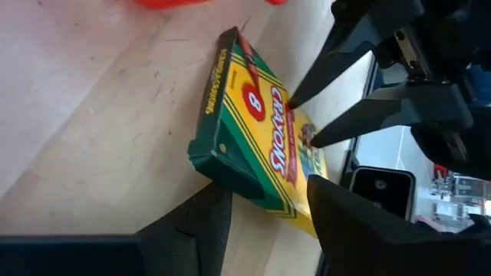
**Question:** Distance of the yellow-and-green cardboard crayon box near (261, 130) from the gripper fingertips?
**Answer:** 0.023 meters.

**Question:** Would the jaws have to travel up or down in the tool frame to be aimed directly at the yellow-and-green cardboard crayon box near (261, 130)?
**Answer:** Up.

